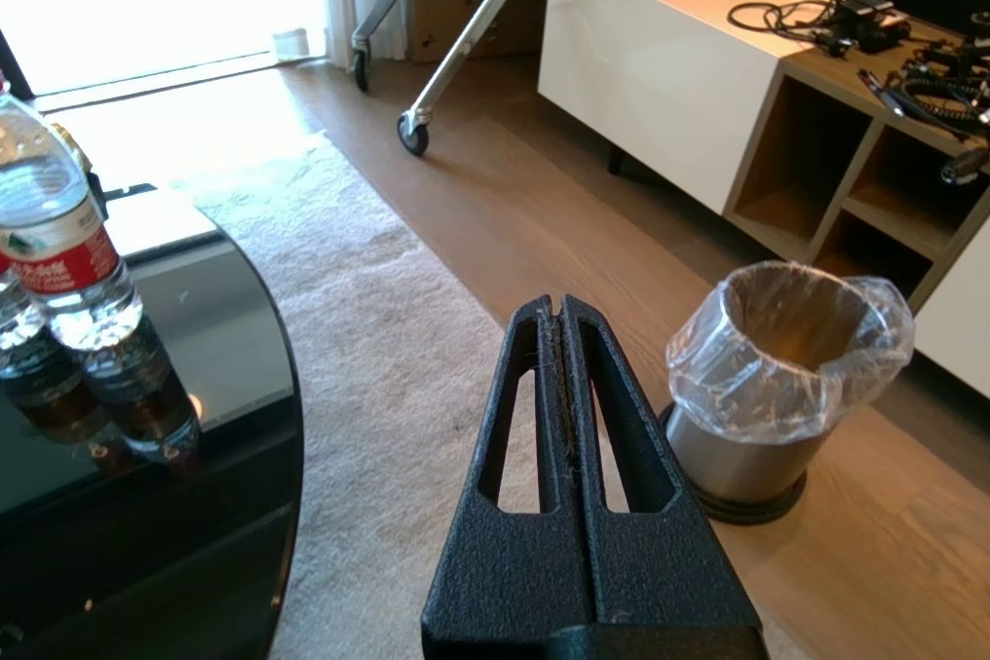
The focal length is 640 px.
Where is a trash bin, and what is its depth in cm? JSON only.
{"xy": [783, 382], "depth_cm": 68.4}
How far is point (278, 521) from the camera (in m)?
0.388
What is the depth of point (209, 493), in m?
0.400
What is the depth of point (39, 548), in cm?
37.4
